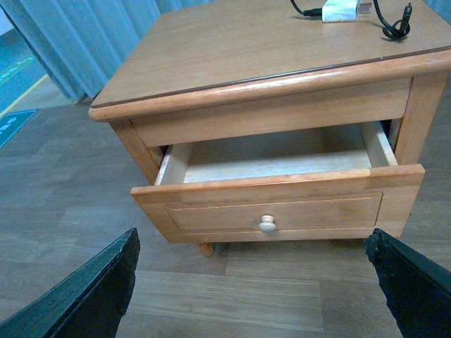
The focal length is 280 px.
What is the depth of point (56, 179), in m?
1.146
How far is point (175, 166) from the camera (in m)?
0.494
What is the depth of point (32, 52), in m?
1.384
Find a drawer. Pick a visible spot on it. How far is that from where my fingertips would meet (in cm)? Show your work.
Where the fingertips would meet: at (247, 235), depth ≈ 10.0 cm
Drawer: at (331, 182), depth ≈ 32.4 cm
Ahead = object depth − fingertip depth = 32.4 − 10.0 = 22.4 cm
Right of the fingertips ≈ 11.4 cm
Down from the fingertips ≈ -1.0 cm
Total distance = √(ahead² + right² + down²) = √(22.4² + 11.4² + (-1.0)²) = 25.2 cm
